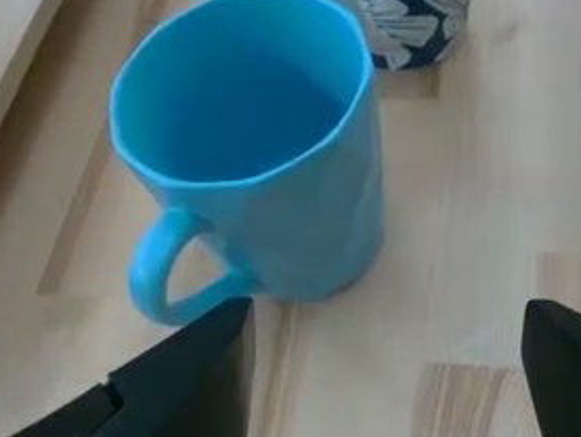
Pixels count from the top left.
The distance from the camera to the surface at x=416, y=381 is 0.252 m.
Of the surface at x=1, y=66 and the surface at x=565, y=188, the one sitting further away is the surface at x=1, y=66.
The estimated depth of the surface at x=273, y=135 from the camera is 0.294 m.
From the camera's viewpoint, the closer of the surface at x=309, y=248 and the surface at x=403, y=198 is the surface at x=309, y=248.
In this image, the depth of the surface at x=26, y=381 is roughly 0.294 m.
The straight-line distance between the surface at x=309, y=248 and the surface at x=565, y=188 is 0.118 m.
